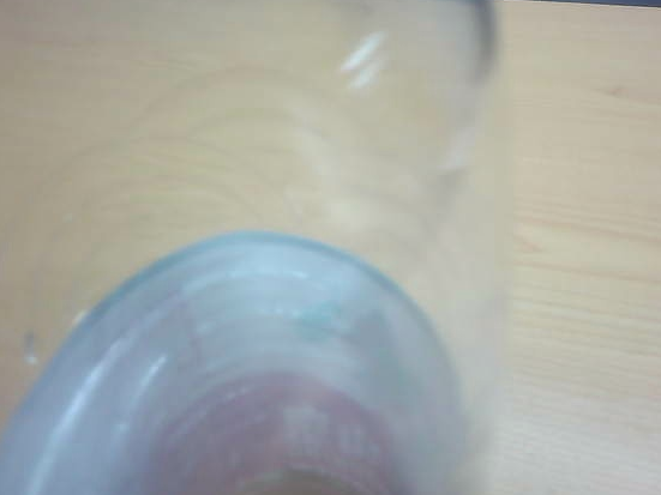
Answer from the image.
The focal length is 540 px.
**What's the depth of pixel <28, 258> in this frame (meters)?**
0.296 meters

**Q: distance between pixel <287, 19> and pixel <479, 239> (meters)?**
0.344 meters

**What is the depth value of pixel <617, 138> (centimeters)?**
35.2 centimeters

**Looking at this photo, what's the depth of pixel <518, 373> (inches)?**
8.8 inches

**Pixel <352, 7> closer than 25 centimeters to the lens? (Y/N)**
N

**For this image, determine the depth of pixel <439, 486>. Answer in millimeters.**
193 millimeters

